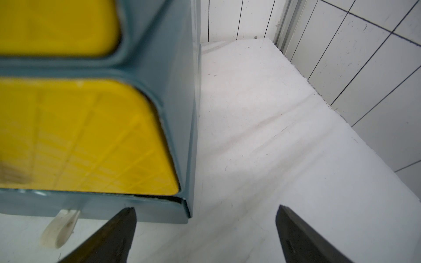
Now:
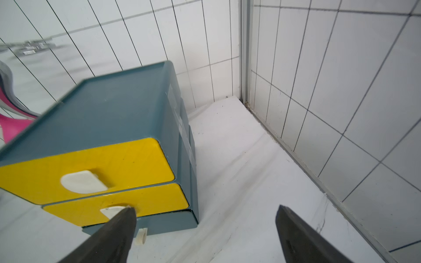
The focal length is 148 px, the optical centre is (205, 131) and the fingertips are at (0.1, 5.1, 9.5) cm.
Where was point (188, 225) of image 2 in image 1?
[171, 218]
